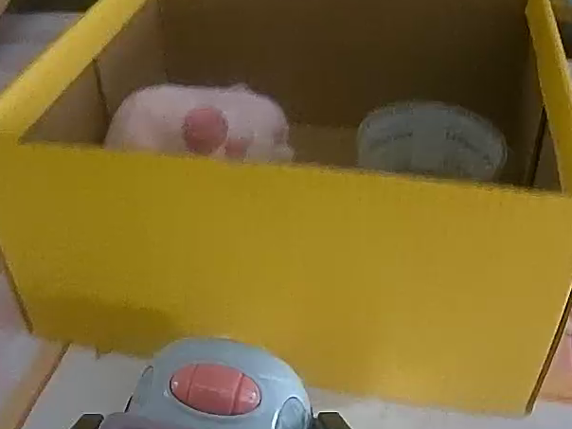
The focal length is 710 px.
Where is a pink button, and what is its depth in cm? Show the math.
Pixel: (215, 388)
Endpoints: (170, 389), (259, 389)
Apparent span = 259 - 170 = 89 px
Real span ~ 1.5 cm
Depth = focal length * real span / apparent span = 710 * 1.5 / 89 = 12.0 cm
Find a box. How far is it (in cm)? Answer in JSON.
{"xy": [296, 276], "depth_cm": 25.7}
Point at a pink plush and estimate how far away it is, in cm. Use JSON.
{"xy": [200, 124], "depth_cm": 34.1}
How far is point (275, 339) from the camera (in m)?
0.286
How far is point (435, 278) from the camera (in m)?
0.238
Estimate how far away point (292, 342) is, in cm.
28.4
